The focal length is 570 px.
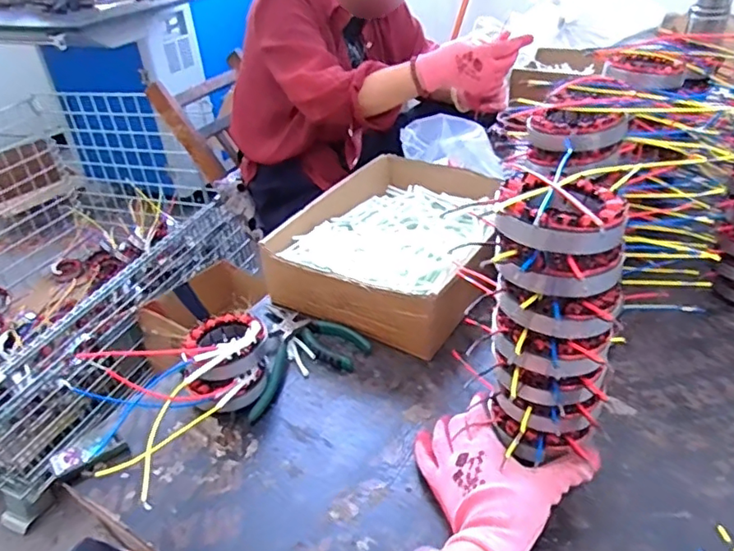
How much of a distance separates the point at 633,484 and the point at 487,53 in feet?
2.00

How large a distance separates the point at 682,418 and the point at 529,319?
0.25 metres

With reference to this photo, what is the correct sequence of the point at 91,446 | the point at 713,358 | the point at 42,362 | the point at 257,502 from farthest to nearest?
the point at 42,362 → the point at 713,358 → the point at 91,446 → the point at 257,502

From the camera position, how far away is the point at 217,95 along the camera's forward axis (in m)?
1.44

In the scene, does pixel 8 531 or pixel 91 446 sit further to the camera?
pixel 8 531

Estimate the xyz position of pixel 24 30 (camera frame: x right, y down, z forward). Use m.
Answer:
(-1.068, -0.764, 1.752)

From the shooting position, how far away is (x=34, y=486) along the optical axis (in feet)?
3.55

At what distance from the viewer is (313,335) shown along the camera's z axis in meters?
0.67

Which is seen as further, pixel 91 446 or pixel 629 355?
pixel 629 355

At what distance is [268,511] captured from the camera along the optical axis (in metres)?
0.49

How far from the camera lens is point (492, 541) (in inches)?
15.71

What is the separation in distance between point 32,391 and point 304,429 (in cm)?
73.7

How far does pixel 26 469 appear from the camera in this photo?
1.06 meters

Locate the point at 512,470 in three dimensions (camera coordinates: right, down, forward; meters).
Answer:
(0.112, 0.151, 0.443)

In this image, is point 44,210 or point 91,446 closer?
point 91,446

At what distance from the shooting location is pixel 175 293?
49.39 inches

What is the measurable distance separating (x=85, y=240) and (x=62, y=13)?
656 millimetres

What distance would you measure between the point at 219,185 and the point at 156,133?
1.382 ft

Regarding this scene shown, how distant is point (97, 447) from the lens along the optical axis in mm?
555

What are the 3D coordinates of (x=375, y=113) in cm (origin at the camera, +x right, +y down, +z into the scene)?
(1.4, -27.2, 96.1)

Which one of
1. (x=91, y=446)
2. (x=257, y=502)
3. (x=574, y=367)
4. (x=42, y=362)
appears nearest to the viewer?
(x=574, y=367)

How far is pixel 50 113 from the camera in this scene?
61.66 inches

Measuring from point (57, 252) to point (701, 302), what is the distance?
171.3cm
